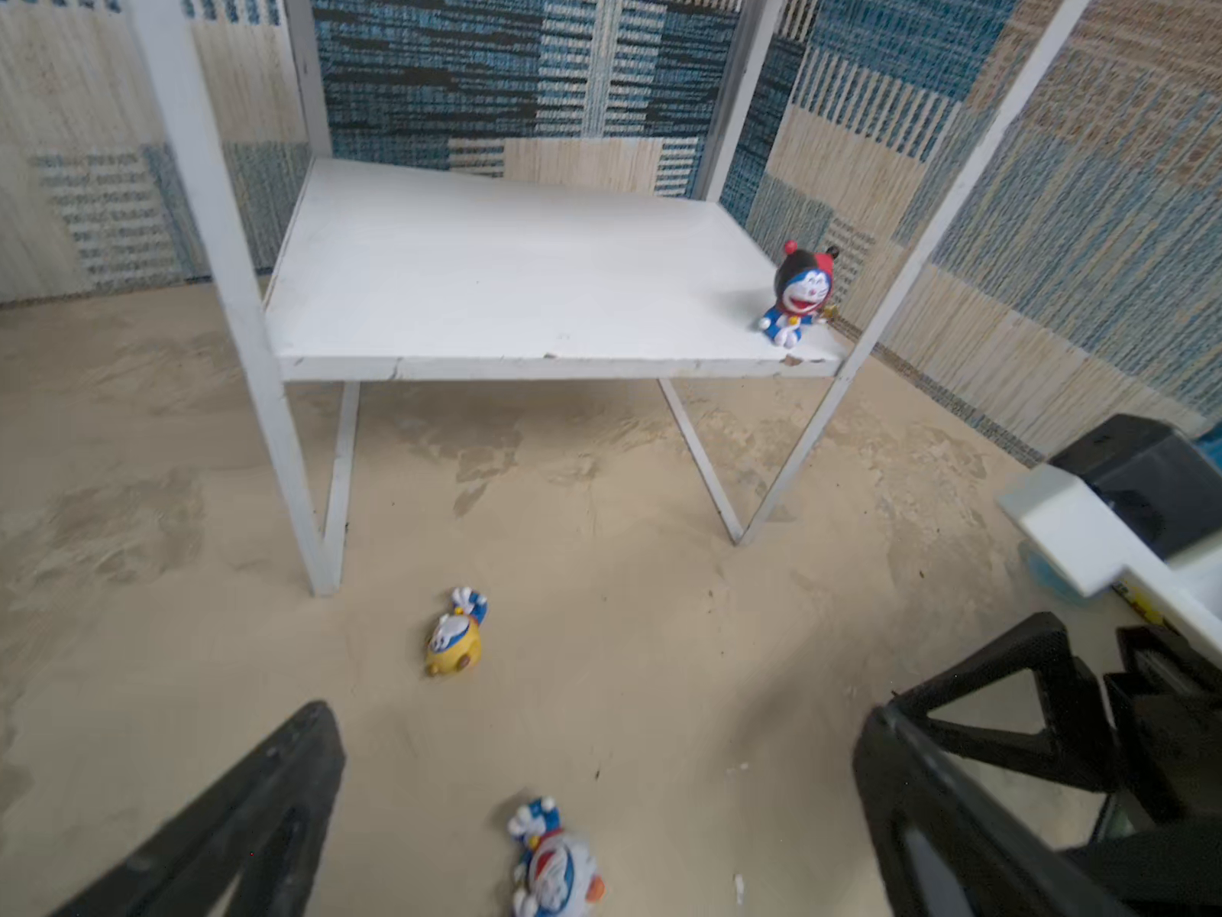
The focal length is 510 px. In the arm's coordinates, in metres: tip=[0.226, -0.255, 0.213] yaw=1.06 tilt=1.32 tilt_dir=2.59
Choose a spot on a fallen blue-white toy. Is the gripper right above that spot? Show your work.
Fallen blue-white toy: pixel (554, 865)
Going straight down, the gripper lands: below the image
Offset right in the image ≈ 0.010 m
Offset up in the image ≈ 0.017 m
Image right, in the arm's axes = (cos(yaw), sin(yaw)) = (cos(1.06), sin(1.06)) = (0.489, 0.872)
Image up, in the arm's axes = (-sin(yaw), cos(yaw)) = (-0.872, 0.489)
Move = offset right × image right + offset up × image up = 0.010 × (0.489, 0.872) + 0.017 × (-0.872, 0.489) = (-0.010, 0.017) m
Goal = tip + move = (0.226, -0.255) + (-0.010, 0.017) = (0.216, -0.238) m
Length of the move = √((-0.010)² + 0.017²) = 0.01972 m
Lined up (within 0.02 m)? 0.01972 < 0.02, so yes
